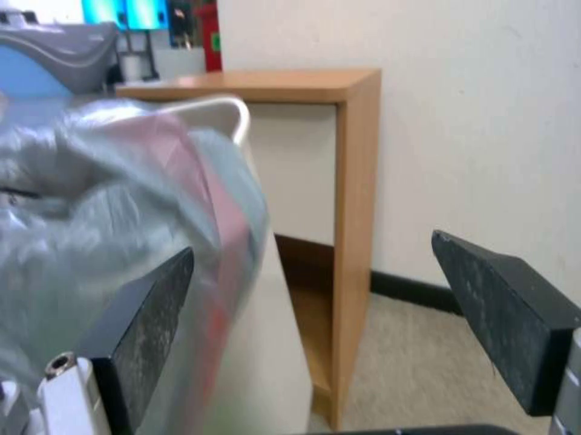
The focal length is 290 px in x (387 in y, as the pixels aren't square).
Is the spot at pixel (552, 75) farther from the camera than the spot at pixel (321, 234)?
yes
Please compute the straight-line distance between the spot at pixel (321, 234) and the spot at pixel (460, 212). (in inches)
approx. 18 inches
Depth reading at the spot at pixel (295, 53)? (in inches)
approx. 29 inches
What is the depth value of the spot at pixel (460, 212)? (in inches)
approx. 28 inches
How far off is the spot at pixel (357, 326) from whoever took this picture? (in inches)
approx. 26 inches
